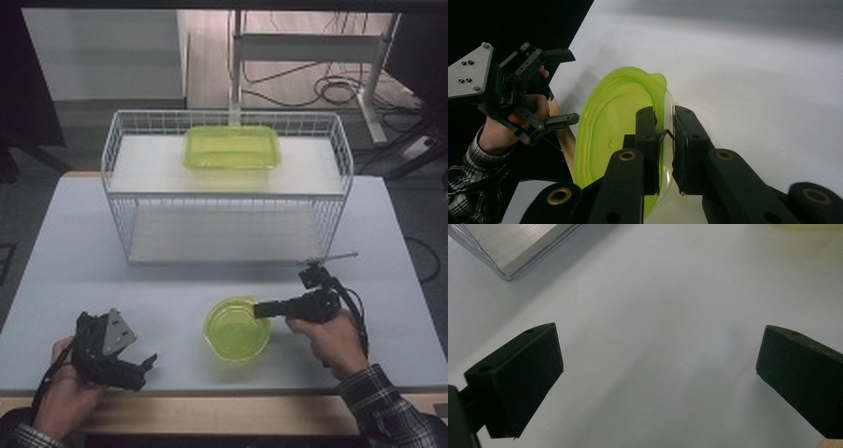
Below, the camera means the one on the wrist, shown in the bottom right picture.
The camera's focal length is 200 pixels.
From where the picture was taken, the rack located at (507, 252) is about 19 centimetres away.
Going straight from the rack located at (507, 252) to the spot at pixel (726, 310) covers 20 centimetres.
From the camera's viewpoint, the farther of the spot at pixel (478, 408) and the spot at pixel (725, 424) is the spot at pixel (725, 424).
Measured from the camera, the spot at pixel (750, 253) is 15 centimetres away.
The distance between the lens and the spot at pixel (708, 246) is 16 centimetres.
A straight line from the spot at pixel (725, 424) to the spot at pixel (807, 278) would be 11 centimetres long.
